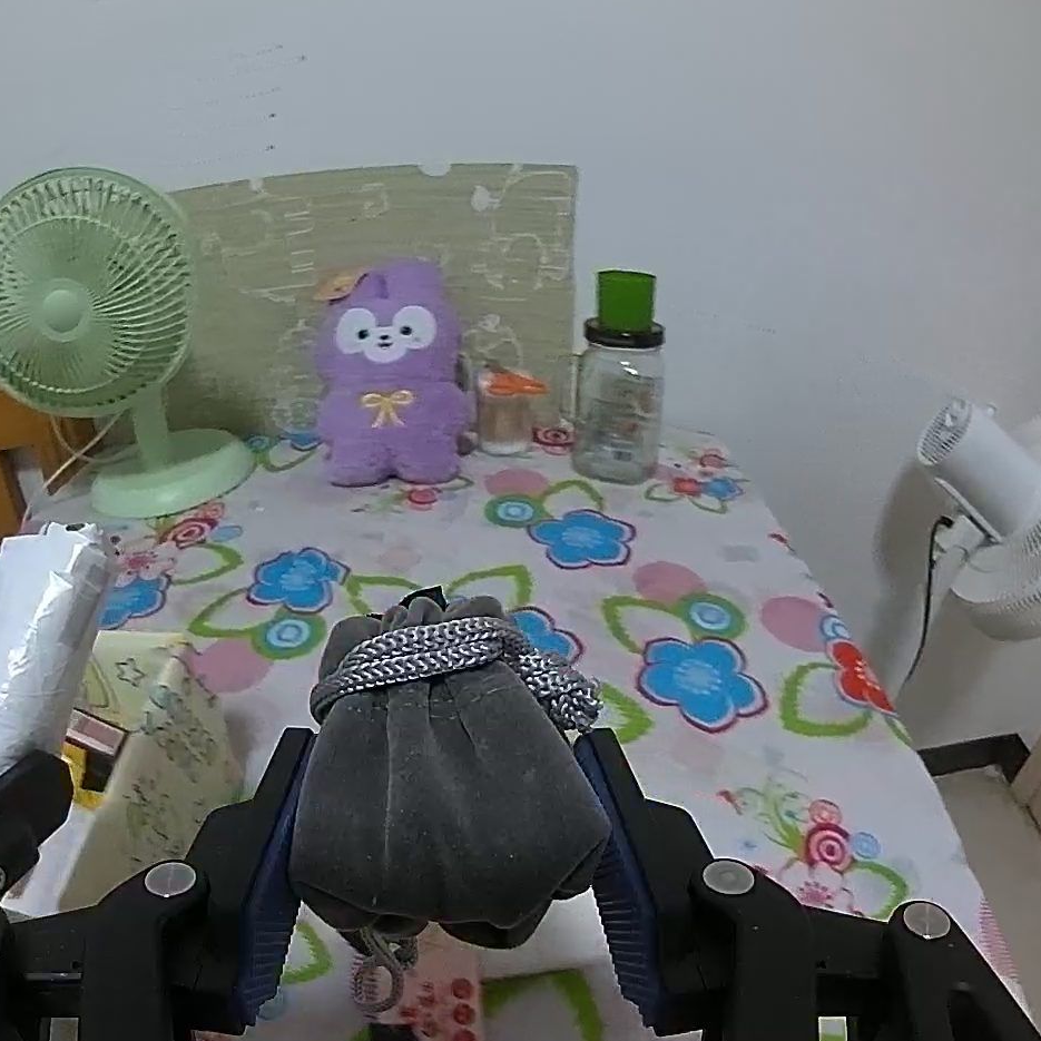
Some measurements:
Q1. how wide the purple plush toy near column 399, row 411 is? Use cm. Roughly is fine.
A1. 12 cm

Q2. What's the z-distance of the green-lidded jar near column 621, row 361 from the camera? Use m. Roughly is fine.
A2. 0.55 m

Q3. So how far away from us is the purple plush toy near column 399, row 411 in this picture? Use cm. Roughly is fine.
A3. 59 cm

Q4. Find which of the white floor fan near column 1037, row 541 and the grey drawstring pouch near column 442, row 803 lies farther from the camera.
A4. The white floor fan

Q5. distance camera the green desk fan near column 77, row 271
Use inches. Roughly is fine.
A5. 17 in

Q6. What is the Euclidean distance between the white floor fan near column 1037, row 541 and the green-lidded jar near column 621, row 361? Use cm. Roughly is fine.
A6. 50 cm

